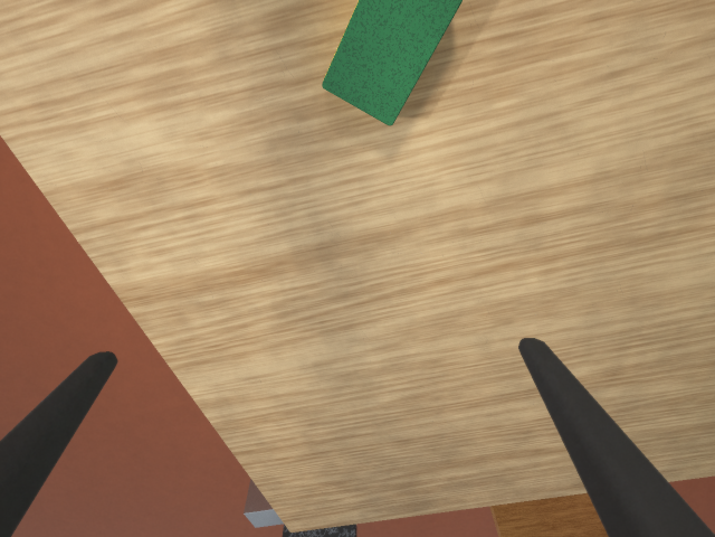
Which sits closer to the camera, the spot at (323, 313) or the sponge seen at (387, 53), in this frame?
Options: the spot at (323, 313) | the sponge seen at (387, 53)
the sponge seen at (387, 53)
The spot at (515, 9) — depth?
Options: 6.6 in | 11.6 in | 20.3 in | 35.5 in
11.6 in
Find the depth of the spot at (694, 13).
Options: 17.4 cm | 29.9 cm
29.9 cm
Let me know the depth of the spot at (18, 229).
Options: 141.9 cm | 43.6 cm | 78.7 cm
141.9 cm
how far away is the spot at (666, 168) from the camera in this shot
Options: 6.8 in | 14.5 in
14.5 in
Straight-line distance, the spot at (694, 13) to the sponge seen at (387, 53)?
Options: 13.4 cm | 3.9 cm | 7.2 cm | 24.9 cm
24.9 cm
